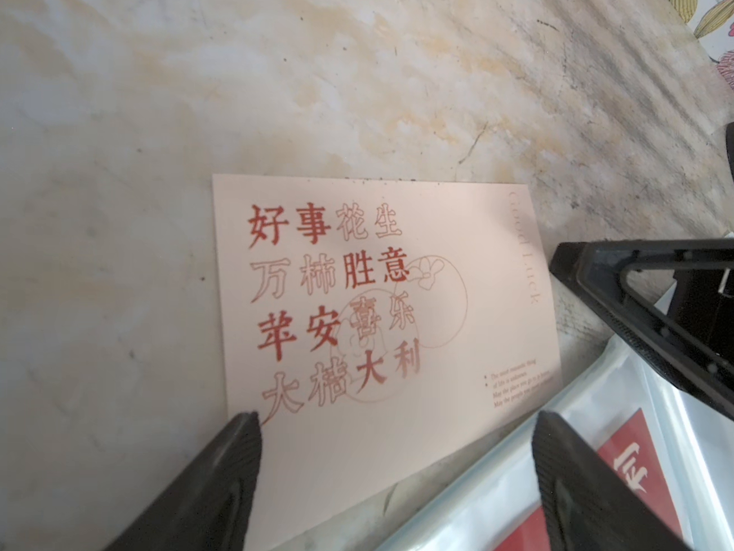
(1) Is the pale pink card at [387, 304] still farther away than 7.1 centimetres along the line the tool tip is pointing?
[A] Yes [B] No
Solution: B
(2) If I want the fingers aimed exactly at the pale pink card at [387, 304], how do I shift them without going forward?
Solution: Left by 0.4 centimetres, up by 0.6 centimetres
